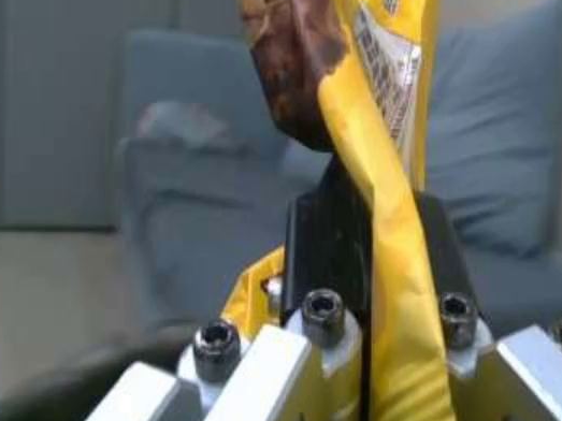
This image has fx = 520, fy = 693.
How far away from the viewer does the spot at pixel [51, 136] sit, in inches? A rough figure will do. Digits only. 68
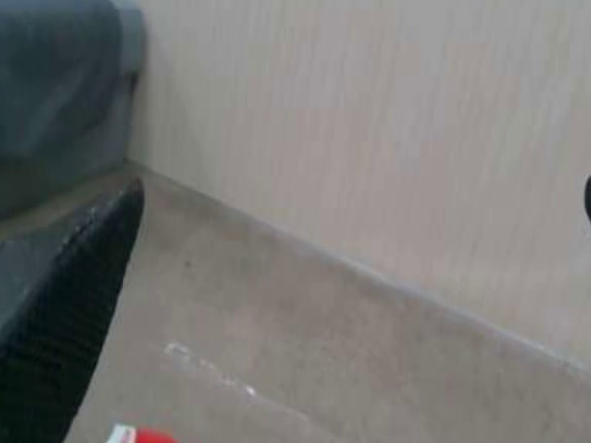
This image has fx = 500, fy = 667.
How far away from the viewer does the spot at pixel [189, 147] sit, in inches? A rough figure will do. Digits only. 46
